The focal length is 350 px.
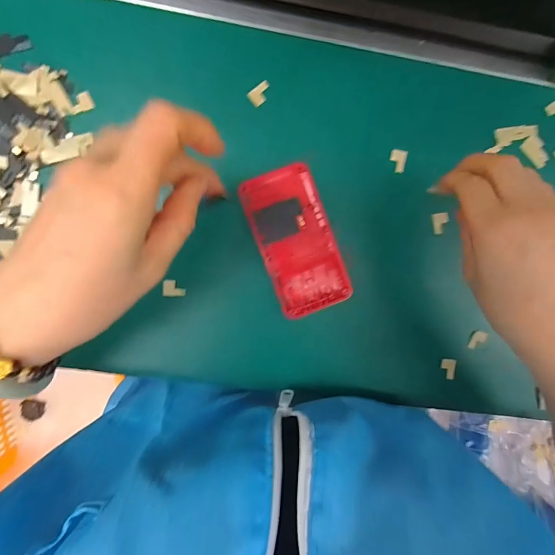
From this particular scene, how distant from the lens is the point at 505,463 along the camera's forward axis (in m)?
0.539

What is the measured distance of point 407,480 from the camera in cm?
21.5

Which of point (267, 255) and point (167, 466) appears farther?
point (267, 255)

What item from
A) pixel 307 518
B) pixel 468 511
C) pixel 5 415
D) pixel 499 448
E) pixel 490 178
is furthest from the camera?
pixel 5 415

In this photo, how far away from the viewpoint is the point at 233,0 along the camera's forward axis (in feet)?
0.971

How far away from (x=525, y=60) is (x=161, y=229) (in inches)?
13.99

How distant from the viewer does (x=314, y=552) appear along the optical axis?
0.162m

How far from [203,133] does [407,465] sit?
0.741 ft

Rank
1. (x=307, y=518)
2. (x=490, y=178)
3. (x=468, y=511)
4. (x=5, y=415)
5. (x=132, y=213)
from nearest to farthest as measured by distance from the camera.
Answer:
(x=132, y=213) < (x=307, y=518) < (x=468, y=511) < (x=490, y=178) < (x=5, y=415)

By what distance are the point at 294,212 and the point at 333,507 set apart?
208 mm

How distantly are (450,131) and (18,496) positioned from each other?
16.96 inches

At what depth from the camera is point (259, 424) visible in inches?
9.70

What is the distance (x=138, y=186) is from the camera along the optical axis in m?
0.140

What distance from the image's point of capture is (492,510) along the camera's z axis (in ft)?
0.673

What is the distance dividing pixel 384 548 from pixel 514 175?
0.224 m

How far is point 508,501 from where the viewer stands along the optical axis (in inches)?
8.28

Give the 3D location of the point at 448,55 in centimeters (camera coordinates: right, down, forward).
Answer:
(14.9, -19.5, 30.9)

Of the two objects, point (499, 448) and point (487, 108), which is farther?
point (499, 448)

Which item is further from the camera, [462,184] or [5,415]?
[5,415]

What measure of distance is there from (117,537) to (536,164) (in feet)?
1.358

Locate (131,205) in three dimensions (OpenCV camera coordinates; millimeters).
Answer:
(-58, -28, 140)

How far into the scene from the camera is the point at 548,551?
186 millimetres

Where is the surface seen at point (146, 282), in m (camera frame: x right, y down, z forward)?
(-0.061, 0.002, 0.165)
